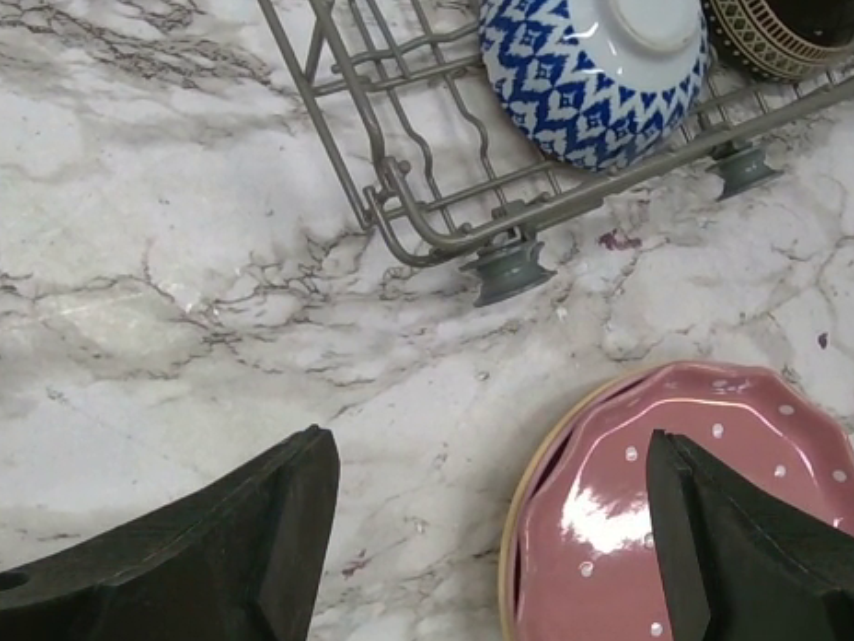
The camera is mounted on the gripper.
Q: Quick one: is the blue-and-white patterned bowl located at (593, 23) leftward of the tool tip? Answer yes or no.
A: no
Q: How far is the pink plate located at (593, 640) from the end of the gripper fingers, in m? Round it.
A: 0.21
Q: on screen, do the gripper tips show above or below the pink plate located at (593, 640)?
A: above
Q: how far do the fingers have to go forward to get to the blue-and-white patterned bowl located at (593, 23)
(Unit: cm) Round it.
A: 22
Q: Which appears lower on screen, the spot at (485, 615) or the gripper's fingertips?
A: the spot at (485, 615)
